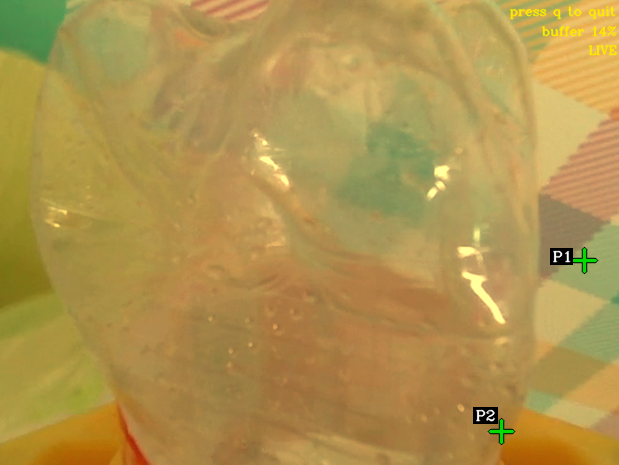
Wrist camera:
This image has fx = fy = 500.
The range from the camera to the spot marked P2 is 7.1 centimetres.
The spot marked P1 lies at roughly 53.0 centimetres from the camera.
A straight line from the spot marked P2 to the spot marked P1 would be 52.9 centimetres long.
